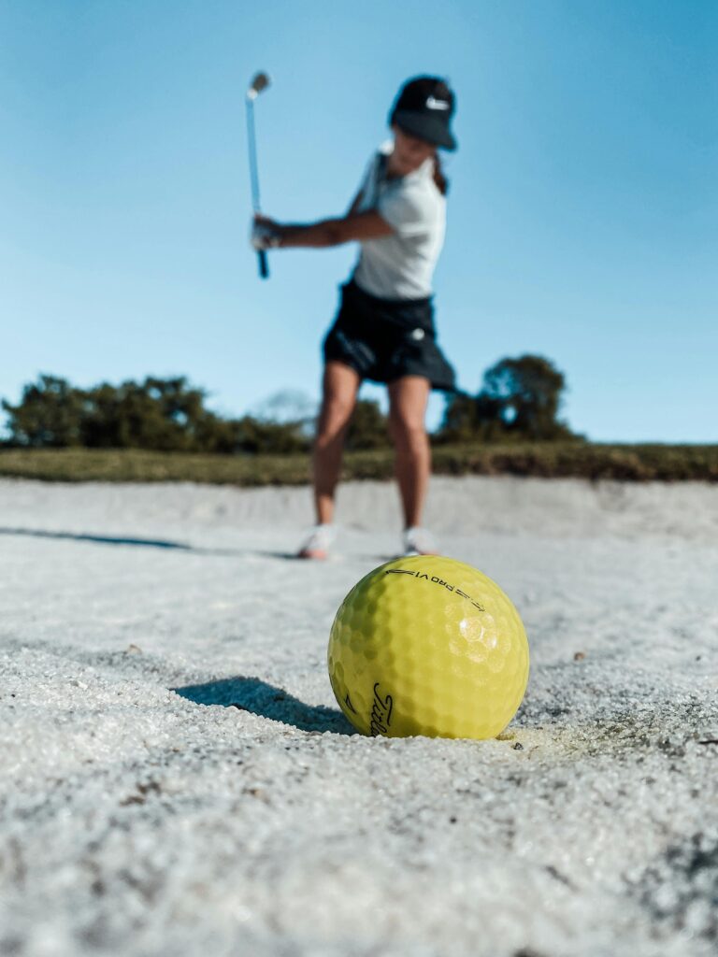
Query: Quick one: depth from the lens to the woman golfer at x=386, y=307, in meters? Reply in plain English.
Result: The estimated depth of the woman golfer at x=386, y=307 from the camera is 3.177 m.
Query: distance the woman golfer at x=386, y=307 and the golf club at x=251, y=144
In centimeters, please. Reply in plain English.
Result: The estimated distance from the golf club at x=251, y=144 to the woman golfer at x=386, y=307 is 116.1 cm.
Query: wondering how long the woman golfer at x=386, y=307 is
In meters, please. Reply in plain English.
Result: In the real world, the longest dimension of the woman golfer at x=386, y=307 is about 1.462 m.
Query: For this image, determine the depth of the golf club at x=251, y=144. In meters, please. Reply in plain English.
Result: The depth of the golf club at x=251, y=144 is 3.929 m.
